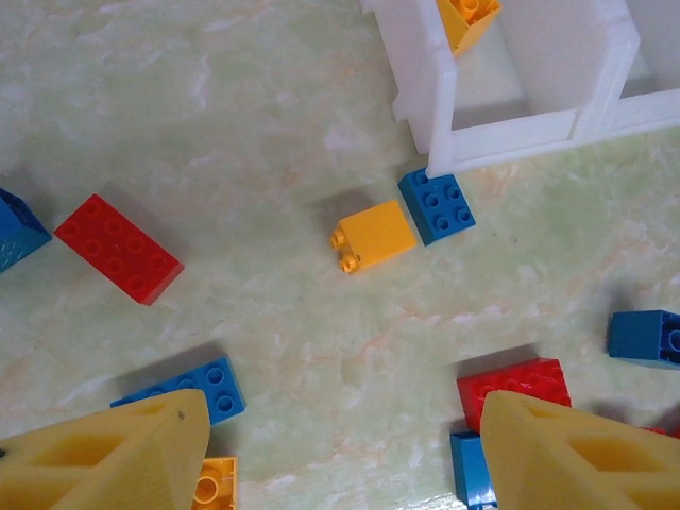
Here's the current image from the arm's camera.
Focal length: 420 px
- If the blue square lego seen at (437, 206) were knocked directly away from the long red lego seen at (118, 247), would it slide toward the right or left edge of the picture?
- Right
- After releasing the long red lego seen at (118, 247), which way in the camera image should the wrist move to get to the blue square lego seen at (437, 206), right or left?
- Right
